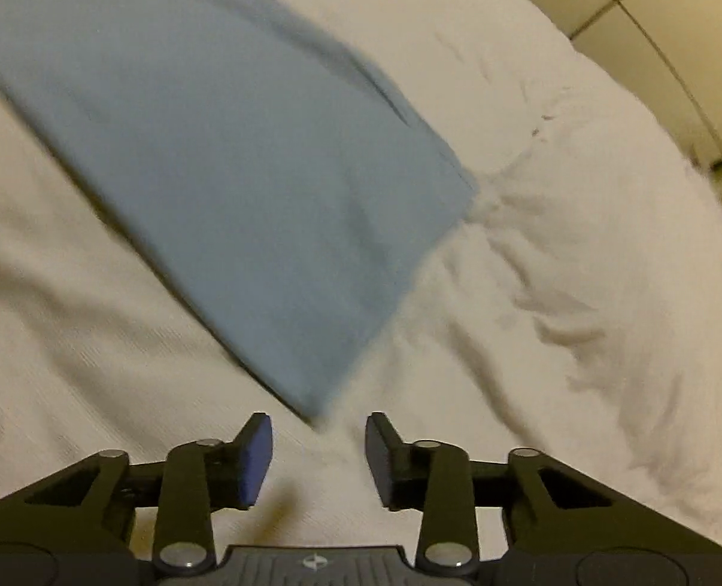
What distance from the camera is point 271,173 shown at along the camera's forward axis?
0.811 ft

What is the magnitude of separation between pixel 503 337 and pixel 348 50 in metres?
0.28

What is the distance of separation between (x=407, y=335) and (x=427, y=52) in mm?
348

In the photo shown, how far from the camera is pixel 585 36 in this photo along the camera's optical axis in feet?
4.96

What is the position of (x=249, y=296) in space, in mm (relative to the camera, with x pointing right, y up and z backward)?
(-52, -2, -204)

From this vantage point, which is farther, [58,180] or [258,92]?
[258,92]

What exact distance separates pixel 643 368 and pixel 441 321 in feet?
0.82

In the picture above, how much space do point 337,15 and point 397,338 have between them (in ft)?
1.10

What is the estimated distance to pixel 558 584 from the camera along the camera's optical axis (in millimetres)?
46

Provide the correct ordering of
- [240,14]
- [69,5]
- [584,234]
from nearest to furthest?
[69,5], [240,14], [584,234]

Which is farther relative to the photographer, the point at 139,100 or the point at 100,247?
the point at 139,100

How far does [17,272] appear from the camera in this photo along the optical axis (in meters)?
0.14

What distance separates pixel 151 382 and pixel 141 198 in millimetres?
89

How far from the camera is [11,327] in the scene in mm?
135

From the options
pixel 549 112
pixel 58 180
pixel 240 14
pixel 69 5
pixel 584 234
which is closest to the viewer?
pixel 58 180

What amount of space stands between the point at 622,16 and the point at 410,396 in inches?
78.88

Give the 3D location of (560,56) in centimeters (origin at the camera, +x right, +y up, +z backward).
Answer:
(38.8, 45.1, -69.3)

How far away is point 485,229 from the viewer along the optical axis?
0.35 m

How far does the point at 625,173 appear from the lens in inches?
18.38

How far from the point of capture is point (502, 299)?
1.062 feet

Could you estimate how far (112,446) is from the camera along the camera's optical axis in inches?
5.63

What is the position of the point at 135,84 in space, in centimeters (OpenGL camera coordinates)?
(-12.9, 12.7, -21.7)

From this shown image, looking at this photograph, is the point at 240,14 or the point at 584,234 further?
the point at 584,234
